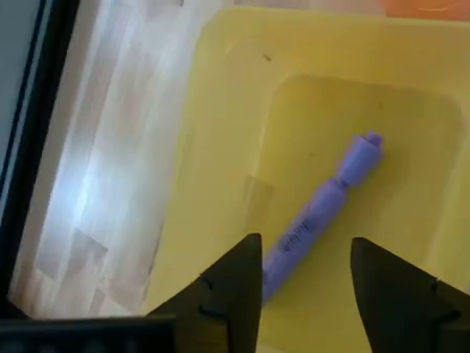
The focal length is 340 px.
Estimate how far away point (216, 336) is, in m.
0.054
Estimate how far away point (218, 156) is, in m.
0.189
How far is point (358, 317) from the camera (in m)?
0.183
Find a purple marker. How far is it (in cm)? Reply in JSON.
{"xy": [323, 204], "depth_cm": 17.4}
